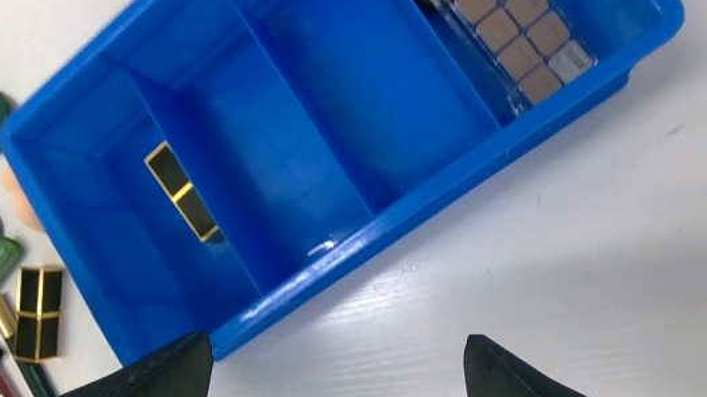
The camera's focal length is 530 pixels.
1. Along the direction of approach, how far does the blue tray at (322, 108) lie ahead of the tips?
approx. 23.8 cm
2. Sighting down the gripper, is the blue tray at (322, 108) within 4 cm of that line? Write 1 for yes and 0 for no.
0
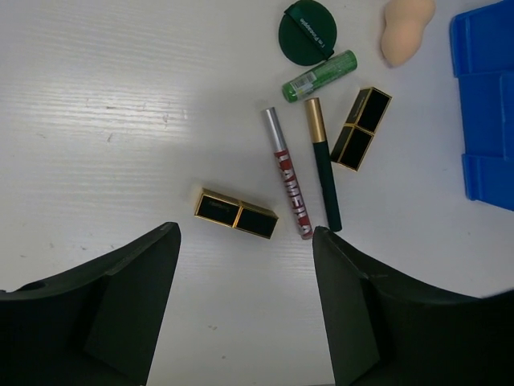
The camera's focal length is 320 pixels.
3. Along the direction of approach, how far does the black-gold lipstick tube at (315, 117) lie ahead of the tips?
approx. 15.3 cm
